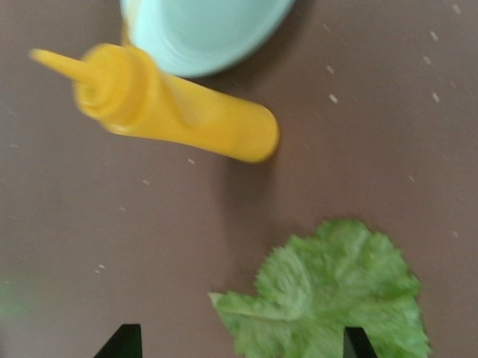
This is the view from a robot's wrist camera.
<question>Where is the yellow squeeze bottle seen at 137,100 left-right relative to the gripper fingers, and how far?
[a] 57 millimetres to the left
[b] 57 millimetres to the right</question>
<answer>a</answer>
<question>What is the forward (approach-axis) distance from the jaw tips to the mint-green plate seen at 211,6?
[a] 212 millimetres
[b] 447 millimetres</question>
<answer>a</answer>
<question>What's the sideways correction so the jaws line up with the leaf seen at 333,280?
[a] 55 millimetres to the left
[b] 55 millimetres to the right</question>
<answer>b</answer>
<question>sideways and vertical correction to aim the gripper at the mint-green plate?
[a] 41 millimetres to the right, then 207 millimetres up
[b] 41 millimetres to the left, then 207 millimetres down
[c] 41 millimetres to the left, then 207 millimetres up
[d] 41 millimetres to the right, then 207 millimetres down</question>
<answer>c</answer>
<question>Would the hand remain short of the leaf following a 200 millimetres forward move along its axis?
[a] No
[b] Yes</question>
<answer>a</answer>
<question>From the end effector's own viewpoint, up or down to point at the yellow squeeze bottle seen at 137,100?
[a] down
[b] up</question>
<answer>b</answer>
